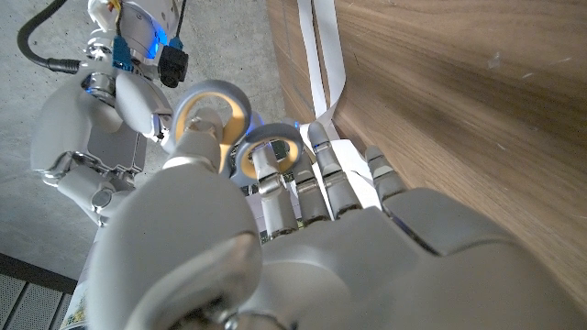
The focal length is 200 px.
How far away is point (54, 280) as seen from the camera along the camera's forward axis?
3.833 feet

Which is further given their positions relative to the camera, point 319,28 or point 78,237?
point 78,237

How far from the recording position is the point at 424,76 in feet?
0.713

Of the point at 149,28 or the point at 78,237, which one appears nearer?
the point at 149,28

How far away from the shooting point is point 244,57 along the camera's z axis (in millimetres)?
809

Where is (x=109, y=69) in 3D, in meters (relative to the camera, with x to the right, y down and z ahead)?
(-0.165, -0.085, 0.187)

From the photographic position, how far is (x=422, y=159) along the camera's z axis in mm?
257

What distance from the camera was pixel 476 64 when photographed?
16.8 cm

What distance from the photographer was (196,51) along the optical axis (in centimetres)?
75.0

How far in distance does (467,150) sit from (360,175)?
0.219 metres

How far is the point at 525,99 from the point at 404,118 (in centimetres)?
12.0

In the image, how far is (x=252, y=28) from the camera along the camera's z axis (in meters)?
0.760

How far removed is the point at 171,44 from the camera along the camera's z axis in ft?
0.802

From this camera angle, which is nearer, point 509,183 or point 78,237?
point 509,183

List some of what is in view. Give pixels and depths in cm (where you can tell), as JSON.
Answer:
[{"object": "paper", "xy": [320, 55], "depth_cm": 43.5}, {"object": "scissor handles", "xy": [213, 115]}]

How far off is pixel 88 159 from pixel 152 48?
0.460ft

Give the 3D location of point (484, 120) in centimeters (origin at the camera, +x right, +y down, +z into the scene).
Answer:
(16.9, -3.9, 17.6)

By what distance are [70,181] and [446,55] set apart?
1.077 ft
